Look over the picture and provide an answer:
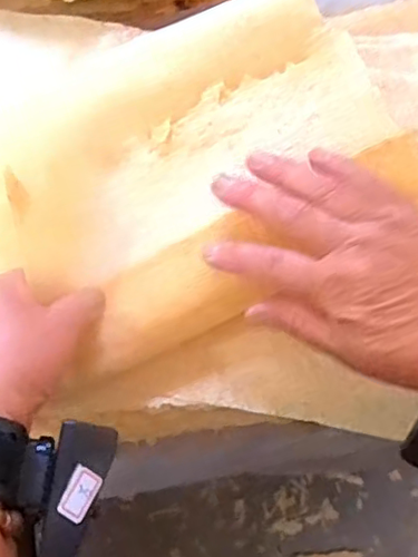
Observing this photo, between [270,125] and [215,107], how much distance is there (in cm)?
3.8

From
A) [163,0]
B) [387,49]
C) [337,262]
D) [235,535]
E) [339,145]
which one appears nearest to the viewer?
[337,262]

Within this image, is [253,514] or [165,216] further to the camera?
[253,514]

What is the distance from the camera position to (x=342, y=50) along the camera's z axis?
0.413 m

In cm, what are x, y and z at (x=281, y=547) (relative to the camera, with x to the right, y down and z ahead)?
(10.1, 37.7, 91.9)

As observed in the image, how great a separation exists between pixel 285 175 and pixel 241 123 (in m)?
0.065

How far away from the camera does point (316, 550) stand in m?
0.922

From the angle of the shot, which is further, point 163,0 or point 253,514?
point 253,514

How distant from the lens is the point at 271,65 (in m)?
0.422

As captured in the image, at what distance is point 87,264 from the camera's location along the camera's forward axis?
421 mm

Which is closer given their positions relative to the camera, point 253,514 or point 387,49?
point 387,49

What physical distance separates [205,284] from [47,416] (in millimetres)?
132

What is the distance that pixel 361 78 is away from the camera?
1.348 feet

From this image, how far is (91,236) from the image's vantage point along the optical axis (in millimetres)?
429

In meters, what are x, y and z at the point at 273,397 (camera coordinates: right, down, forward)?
(0.040, 0.075, 0.413)

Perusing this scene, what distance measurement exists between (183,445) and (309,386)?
0.143 meters

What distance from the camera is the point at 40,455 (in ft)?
1.057

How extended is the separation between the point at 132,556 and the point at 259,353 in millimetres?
622

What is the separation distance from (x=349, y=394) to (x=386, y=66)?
0.248m

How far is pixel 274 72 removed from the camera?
42.2 centimetres

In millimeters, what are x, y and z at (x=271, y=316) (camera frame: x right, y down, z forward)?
(35, 22, 373)

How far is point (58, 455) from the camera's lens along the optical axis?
325 mm

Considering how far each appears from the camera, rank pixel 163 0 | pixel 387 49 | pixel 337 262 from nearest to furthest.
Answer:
pixel 337 262 → pixel 387 49 → pixel 163 0
